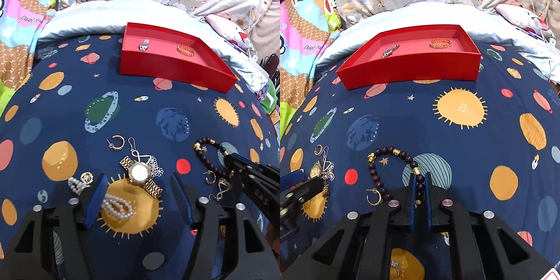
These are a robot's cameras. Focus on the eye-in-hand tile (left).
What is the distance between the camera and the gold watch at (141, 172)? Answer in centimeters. I'd say 12.9 cm.
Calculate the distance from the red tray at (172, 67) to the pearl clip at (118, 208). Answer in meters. It comes to 0.222 m.
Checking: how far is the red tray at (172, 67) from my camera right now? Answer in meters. That's 0.197 m.
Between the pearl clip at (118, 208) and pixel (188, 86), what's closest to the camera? Closer: the pearl clip at (118, 208)
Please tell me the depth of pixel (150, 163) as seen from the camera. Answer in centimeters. Approximately 14.7 cm.
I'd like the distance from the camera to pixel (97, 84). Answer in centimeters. About 19.2 cm.
